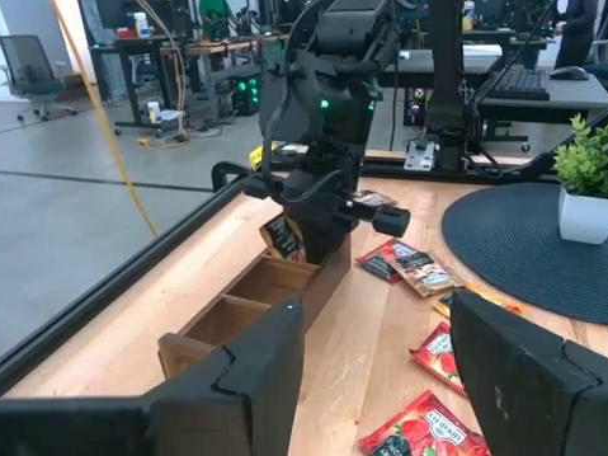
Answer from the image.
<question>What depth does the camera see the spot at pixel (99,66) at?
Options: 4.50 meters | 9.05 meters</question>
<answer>4.50 meters</answer>
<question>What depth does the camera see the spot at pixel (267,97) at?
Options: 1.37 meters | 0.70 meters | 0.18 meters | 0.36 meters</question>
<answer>0.36 meters</answer>
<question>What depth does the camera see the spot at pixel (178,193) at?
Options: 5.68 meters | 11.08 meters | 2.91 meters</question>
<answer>2.91 meters</answer>
